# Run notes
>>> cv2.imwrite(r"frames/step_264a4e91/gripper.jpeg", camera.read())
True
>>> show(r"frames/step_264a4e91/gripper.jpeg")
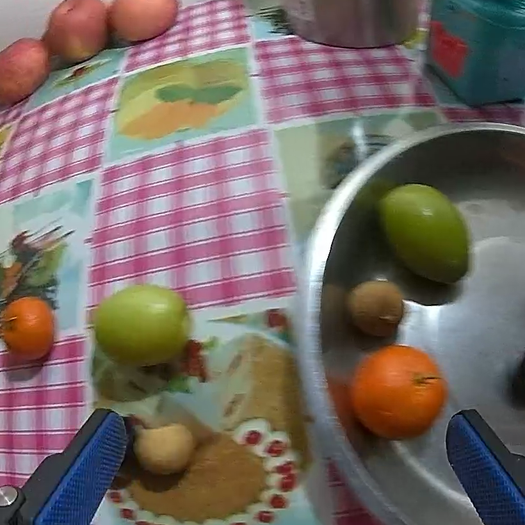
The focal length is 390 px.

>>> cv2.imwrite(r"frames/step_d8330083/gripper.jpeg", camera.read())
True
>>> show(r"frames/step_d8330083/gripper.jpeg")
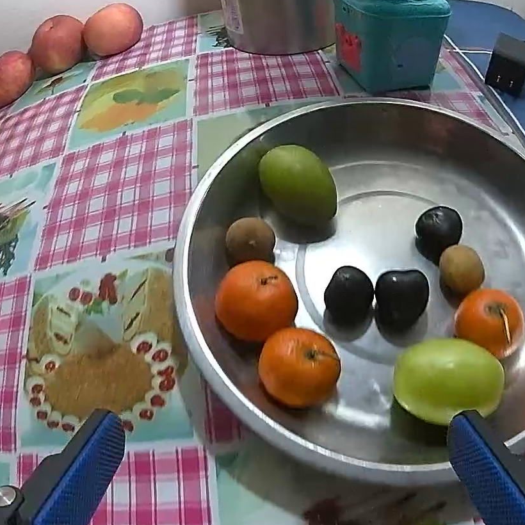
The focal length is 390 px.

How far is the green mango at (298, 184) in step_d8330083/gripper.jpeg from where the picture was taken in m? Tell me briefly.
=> 0.213m or so.
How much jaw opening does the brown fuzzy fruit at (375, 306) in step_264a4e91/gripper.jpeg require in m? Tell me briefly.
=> Around 0.027m, I'd say.
